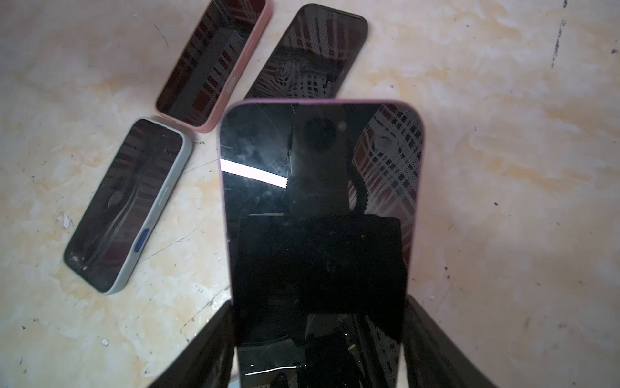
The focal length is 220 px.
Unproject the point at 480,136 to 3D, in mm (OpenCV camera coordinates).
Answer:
(125, -37, 164)

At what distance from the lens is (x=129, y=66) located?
0.26 m

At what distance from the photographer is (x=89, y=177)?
23.2cm

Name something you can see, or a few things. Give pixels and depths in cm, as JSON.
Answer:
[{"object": "phone", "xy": [318, 168], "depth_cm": 7.6}]

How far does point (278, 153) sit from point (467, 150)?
0.16 meters

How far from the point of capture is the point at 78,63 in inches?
10.96

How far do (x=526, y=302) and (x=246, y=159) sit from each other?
185mm

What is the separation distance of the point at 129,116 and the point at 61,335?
20.5 cm

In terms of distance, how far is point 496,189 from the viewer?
0.15 m

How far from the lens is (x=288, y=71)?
0.653 ft

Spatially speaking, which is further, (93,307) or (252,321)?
(93,307)

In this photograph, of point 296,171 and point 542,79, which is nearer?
point 296,171

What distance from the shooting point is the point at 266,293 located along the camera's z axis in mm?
81

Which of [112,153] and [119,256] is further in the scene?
[112,153]

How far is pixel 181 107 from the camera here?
21.6cm

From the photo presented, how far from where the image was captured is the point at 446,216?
15.7cm

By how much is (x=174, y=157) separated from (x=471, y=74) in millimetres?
265

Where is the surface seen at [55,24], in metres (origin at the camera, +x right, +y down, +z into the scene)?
(-0.366, -0.218, 0.308)
